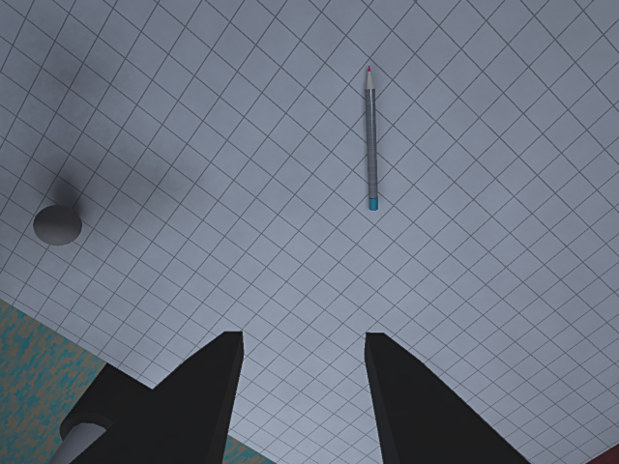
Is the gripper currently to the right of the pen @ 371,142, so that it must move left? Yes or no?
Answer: no
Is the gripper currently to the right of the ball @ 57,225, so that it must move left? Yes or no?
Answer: yes
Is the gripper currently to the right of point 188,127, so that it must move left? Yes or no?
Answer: yes
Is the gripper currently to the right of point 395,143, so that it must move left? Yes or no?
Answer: no
